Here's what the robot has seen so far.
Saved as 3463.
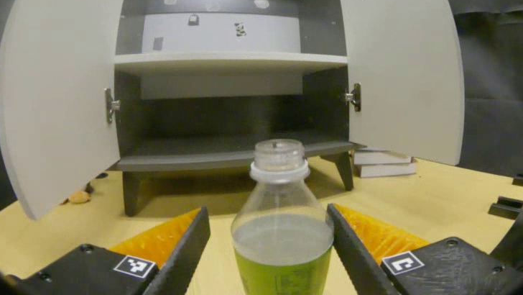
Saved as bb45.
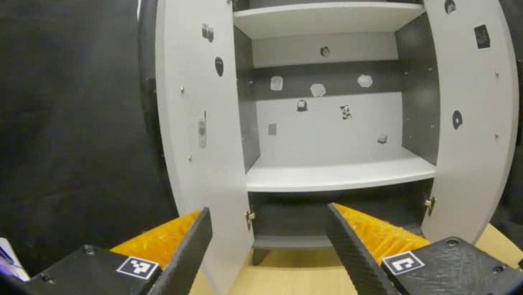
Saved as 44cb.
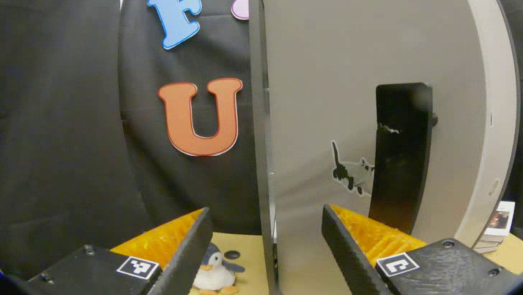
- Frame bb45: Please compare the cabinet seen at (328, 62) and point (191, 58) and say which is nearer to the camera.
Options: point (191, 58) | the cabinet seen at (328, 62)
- point (191, 58)
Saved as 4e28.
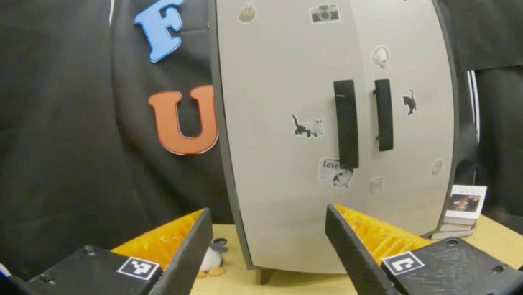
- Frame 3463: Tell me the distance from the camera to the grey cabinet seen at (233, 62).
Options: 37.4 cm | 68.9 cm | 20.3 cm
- 37.4 cm
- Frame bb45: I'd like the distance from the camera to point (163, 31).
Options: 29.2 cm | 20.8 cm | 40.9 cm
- 20.8 cm
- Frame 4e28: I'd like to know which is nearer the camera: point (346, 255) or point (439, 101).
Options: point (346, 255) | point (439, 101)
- point (346, 255)
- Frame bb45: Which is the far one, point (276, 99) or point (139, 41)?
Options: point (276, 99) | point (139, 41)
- point (139, 41)
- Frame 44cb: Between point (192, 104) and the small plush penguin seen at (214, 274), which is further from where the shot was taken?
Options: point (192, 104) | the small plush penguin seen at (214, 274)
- point (192, 104)
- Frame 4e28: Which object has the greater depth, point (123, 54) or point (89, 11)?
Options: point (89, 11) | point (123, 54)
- point (123, 54)
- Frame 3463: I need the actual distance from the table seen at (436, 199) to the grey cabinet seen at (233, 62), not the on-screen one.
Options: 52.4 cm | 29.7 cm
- 52.4 cm
